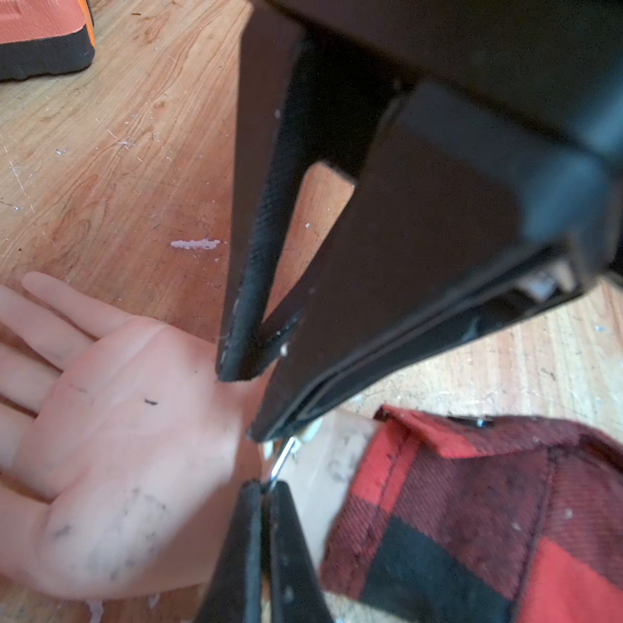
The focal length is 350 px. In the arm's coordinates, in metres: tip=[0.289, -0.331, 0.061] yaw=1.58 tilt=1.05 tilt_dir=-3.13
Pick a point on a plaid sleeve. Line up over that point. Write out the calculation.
Plaid sleeve: at (503, 517)
Spot straight below the gripper: (266, 512)
Offset right in the image: about 0.061 m
Offset up in the image: about -0.005 m
Image right, in the arm's axes = (cos(yaw), sin(yaw)) = (cos(1.58), sin(1.58)) = (-0.009, 1.000)
Image up, in the arm's axes = (-sin(yaw), cos(yaw)) = (-1.000, -0.009)
Move = offset right * image right + offset up * image up = 0.061 * (-0.009, 1.000) + (-0.005) * (-1.000, -0.009) = (0.004, 0.061) m
New position = tip + move = (0.289, -0.331) + (0.004, 0.061) = (0.293, -0.270) m
Length of the move = sqrt(0.004^2 + 0.061^2) = 0.061 m
Lined up before the move (within 0.02 m)? 0.061 >= 0.02, so no
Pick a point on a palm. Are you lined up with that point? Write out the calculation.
Palm: at (133, 457)
Spot straight below the gripper: (266, 512)
Offset right in the image: about -0.042 m
Offset up in the image: about 0.012 m
Image right, in the arm's axes = (cos(yaw), sin(yaw)) = (cos(1.58), sin(1.58)) = (-0.009, 1.000)
Image up, in the arm's axes = (-sin(yaw), cos(yaw)) = (-1.000, -0.009)
Move = offset right * image right + offset up * image up = -0.042 * (-0.009, 1.000) + 0.012 * (-1.000, -0.009) = (-0.012, -0.042) m
New position = tip + move = (0.289, -0.331) + (-0.012, -0.042) = (0.277, -0.373) m
Length of the move = sqrt((-0.012)^2 + (-0.042)^2) = 0.044 m
Lined up (within 0.02 m)? 0.044 >= 0.02, so no
